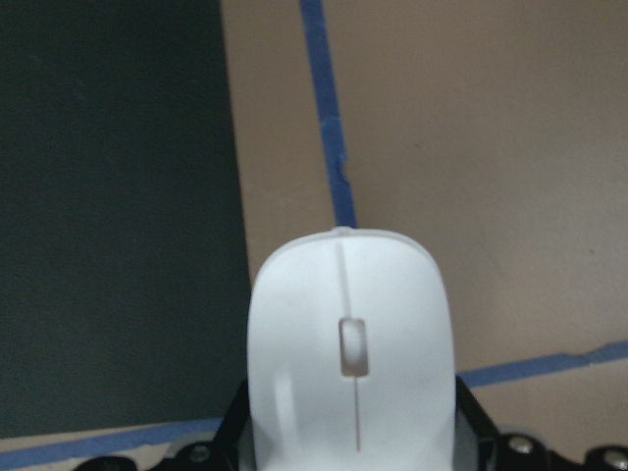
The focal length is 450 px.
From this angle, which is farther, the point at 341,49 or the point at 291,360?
the point at 341,49

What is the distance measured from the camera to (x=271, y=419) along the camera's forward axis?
12.6 cm

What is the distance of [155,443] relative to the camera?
221 mm

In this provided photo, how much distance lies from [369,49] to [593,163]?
0.123m

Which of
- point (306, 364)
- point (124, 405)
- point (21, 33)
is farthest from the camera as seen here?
point (124, 405)

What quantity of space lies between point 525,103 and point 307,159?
0.350 ft

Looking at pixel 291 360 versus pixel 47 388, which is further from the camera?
pixel 47 388

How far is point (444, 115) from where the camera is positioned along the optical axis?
0.211 meters

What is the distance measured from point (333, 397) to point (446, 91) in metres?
0.150

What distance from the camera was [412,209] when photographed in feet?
0.710

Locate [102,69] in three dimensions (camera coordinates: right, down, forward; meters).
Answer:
(-0.096, -0.072, 0.199)

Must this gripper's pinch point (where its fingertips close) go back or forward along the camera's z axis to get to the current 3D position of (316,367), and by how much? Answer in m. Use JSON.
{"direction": "back", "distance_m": 0.035}

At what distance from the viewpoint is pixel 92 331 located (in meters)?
0.210

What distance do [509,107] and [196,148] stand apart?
0.147m

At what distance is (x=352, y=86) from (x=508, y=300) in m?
0.130

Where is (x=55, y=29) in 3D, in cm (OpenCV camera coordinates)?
(-11.5, -8.8, 19.6)

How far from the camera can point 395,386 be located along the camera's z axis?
0.411 feet

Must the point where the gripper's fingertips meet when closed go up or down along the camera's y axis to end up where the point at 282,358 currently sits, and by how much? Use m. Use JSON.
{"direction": "up", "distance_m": 0.025}

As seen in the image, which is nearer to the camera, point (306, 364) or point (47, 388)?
point (306, 364)

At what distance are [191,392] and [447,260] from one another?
0.458 ft

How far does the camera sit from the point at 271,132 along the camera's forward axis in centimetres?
20.5

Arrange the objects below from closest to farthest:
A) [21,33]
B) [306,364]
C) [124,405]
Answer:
[306,364]
[21,33]
[124,405]

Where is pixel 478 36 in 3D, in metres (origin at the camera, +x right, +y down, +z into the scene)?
(0.073, -0.090, 0.209)

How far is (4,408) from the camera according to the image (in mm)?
212

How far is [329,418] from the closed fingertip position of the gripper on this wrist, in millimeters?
36

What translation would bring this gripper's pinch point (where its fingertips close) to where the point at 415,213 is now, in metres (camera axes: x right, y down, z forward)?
(0.035, -0.069, 0.057)

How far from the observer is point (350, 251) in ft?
0.406
